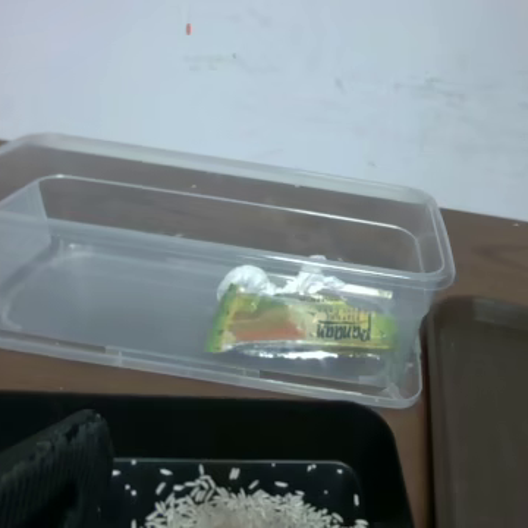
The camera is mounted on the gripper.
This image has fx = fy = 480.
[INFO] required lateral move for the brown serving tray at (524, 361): Right
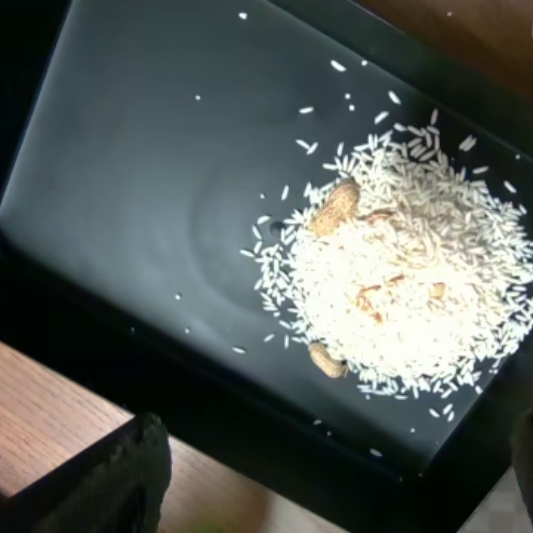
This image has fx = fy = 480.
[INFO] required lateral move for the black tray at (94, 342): Left
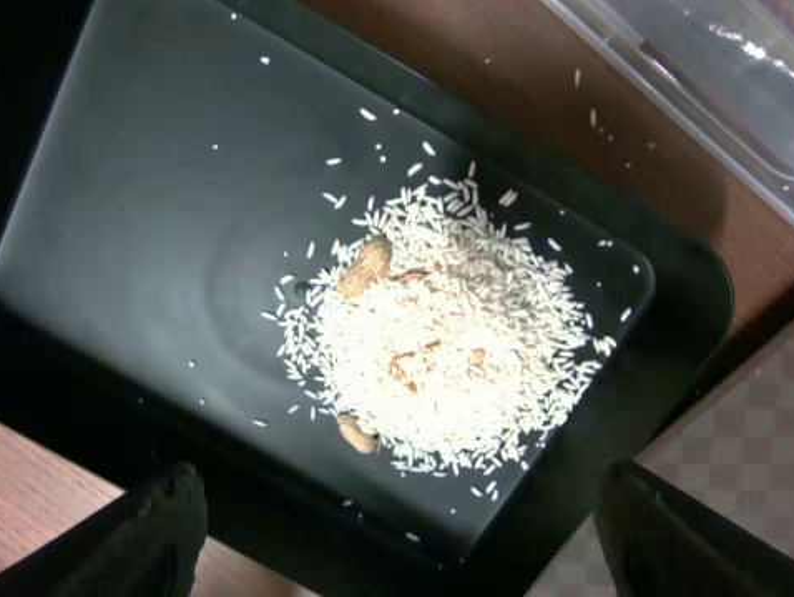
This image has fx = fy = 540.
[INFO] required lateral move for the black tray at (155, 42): Left
